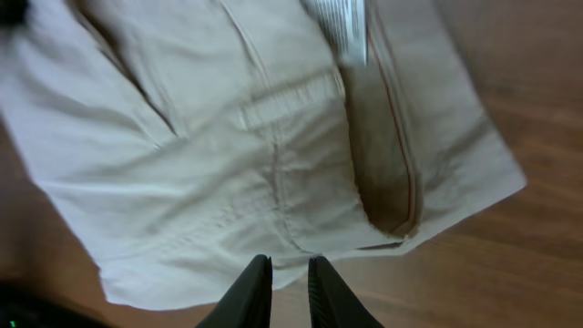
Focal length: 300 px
* **the small white label at (342,26) position wrt fingertips:** 3.0 cm to the right; 7.2 cm up; 11.4 cm forward
* **L/R offset from the gripper to the shorts at (228,156):** 4.5 cm to the left
* **forward distance from the gripper tips along the gripper's axis to the shorts at (228,156):** 12.8 cm
